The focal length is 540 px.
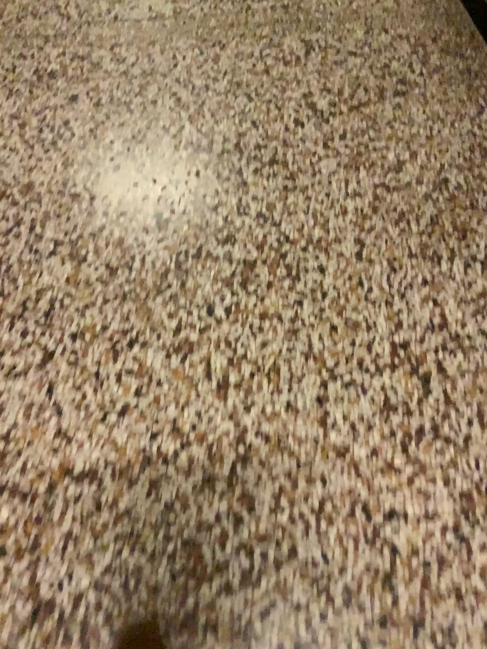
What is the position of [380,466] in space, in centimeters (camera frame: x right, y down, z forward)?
(29, 31, 112)

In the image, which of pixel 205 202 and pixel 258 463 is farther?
pixel 205 202

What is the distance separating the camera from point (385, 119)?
1671 millimetres

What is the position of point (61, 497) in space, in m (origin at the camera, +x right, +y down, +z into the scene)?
(-0.36, 0.35, 1.06)

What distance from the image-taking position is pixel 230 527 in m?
1.04

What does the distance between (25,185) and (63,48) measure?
2.02 ft

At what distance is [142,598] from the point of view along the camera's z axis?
38.4 inches

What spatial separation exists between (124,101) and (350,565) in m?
1.42

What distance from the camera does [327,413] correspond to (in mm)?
1170

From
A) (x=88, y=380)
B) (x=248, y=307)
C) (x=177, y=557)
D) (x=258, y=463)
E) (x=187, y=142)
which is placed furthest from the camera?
(x=187, y=142)

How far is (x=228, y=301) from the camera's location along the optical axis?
130 centimetres

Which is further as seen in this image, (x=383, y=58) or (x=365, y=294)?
(x=383, y=58)

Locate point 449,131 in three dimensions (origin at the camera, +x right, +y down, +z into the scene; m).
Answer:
(0.63, -0.57, 1.65)

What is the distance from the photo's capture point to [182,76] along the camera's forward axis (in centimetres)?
174

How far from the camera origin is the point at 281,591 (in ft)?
3.24

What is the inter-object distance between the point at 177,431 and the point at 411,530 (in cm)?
51

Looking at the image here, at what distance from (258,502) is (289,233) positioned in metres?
0.69

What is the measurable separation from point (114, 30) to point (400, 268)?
1.29 metres

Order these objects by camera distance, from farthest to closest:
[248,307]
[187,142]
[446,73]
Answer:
[446,73]
[187,142]
[248,307]

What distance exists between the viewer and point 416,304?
52.0 inches

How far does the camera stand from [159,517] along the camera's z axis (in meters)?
1.05

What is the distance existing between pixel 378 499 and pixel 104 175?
1.09 m

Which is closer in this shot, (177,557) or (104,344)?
(177,557)
